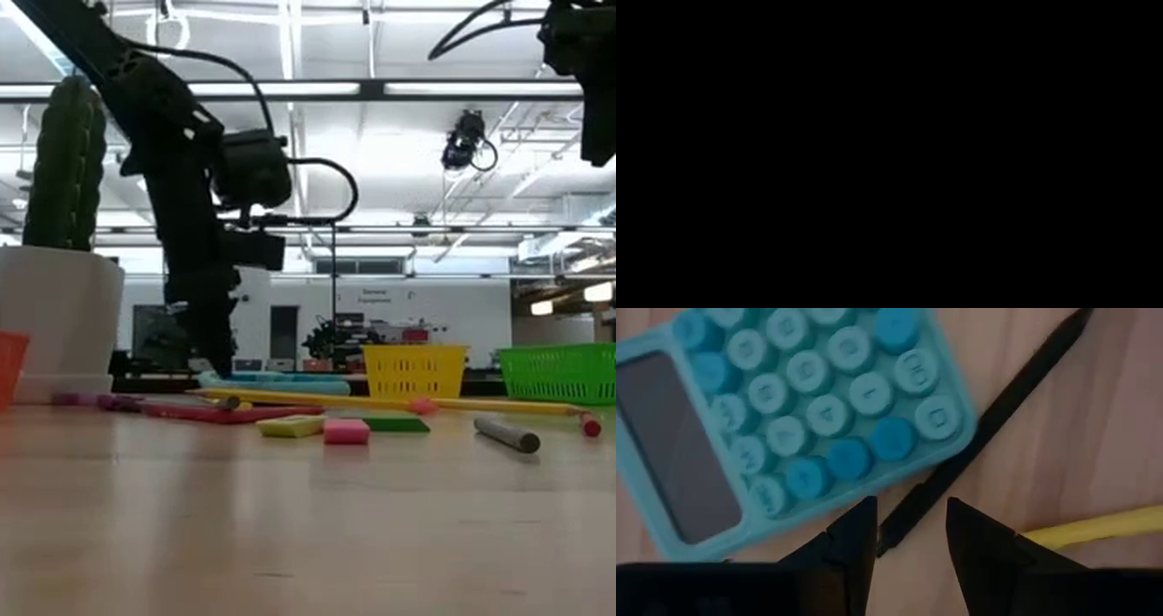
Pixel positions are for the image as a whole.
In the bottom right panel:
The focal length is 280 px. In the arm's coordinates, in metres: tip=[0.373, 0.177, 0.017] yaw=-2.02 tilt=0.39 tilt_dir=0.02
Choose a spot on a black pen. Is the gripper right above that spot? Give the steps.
Black pen: pixel (983, 429)
Where the gripper would land: (920, 505)
Error right in the image: about 0.029 m
Error up in the image: about 0.035 m
Image right, in the arm's axes = (cos(yaw), sin(yaw)) = (cos(-2.02), sin(-2.02)) = (-0.434, -0.901)
Image up, in the arm's axes = (-sin(yaw), cos(yaw)) = (0.901, -0.434)
Move = error right * image right + error up * image up = 0.029 * (-0.434, -0.901) + 0.035 * (0.901, -0.434) = (0.019, -0.041) m
Goal = tip + move = (0.373, 0.177) + (0.019, -0.041) = (0.392, 0.136) m
Distance to move = sqrt(0.019^2 + (-0.041)^2) = 0.045 m
Lined up (within 0.02 m)? 0.045 >= 0.02, so no
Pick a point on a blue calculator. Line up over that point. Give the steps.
Blue calculator: pixel (788, 420)
Where the gripper would land: (920, 505)
Error right in the image: about -0.052 m
Error up in the image: about 0.038 m
Image right, in the arm's axes = (cos(yaw), sin(yaw)) = (cos(-2.02), sin(-2.02)) = (-0.434, -0.901)
Image up, in the arm's axes = (-sin(yaw), cos(yaw)) = (0.901, -0.434)
Move = error right * image right + error up * image up = -0.052 * (-0.434, -0.901) + 0.038 * (0.901, -0.434) = (0.057, 0.030) m
Goal = tip + move = (0.373, 0.177) + (0.057, 0.030) = (0.430, 0.207) m
Distance to move = sqrt(0.057^2 + 0.030^2) = 0.064 m
Lined up already (within 0.02 m)? 0.064 >= 0.02, so no
